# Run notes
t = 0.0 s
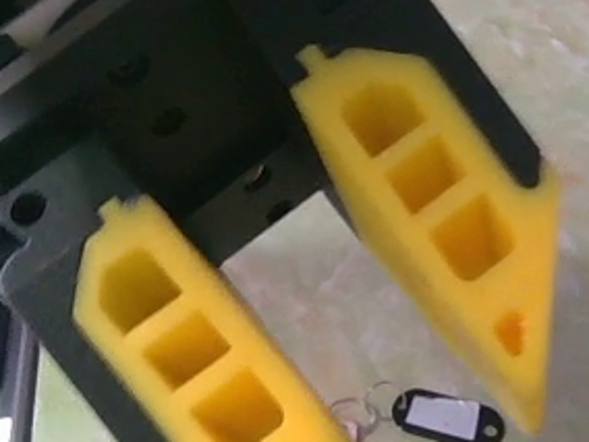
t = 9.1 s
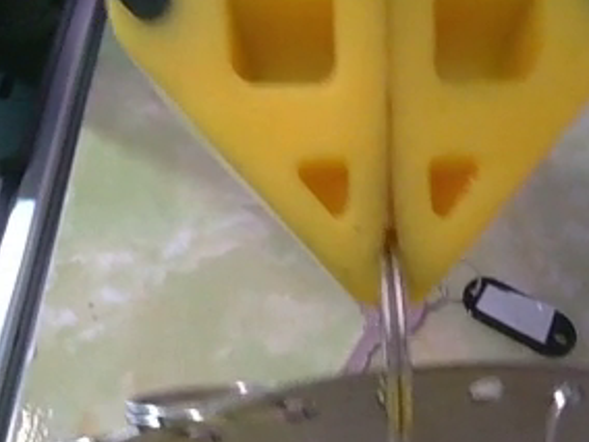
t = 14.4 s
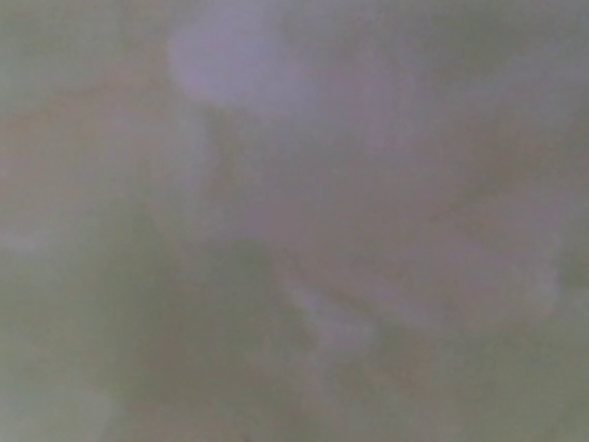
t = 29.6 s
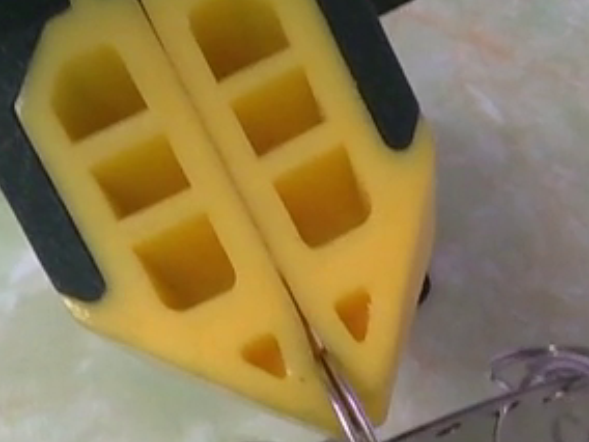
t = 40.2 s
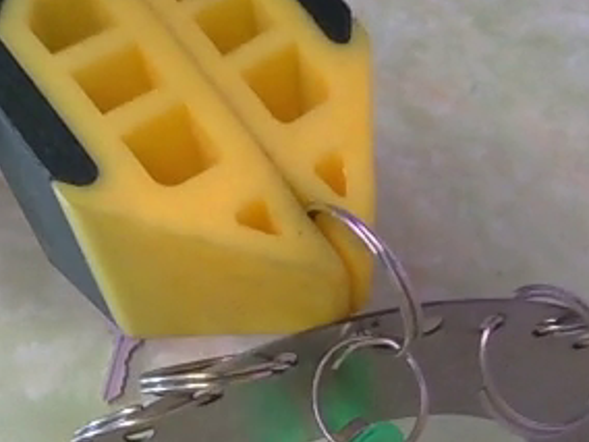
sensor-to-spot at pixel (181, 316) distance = 4.6 in
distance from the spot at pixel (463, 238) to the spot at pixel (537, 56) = 6.2 in
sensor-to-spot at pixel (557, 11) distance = 20.1 in
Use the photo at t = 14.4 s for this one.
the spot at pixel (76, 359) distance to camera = 4.2 in
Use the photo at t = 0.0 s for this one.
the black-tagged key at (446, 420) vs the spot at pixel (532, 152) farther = the black-tagged key at (446, 420)
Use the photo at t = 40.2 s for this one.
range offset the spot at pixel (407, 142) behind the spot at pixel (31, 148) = 12.6 in
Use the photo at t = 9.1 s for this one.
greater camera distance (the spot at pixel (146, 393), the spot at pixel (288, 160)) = the spot at pixel (146, 393)
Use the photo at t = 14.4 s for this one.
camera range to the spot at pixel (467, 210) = 4.1 in
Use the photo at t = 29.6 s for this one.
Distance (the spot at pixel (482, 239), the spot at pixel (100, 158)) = 10.5 in
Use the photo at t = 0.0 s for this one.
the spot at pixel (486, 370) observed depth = 4.8 in
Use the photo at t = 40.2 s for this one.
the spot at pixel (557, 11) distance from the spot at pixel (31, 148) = 18.4 in
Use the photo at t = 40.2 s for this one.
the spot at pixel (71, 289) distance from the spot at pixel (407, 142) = 7.3 in
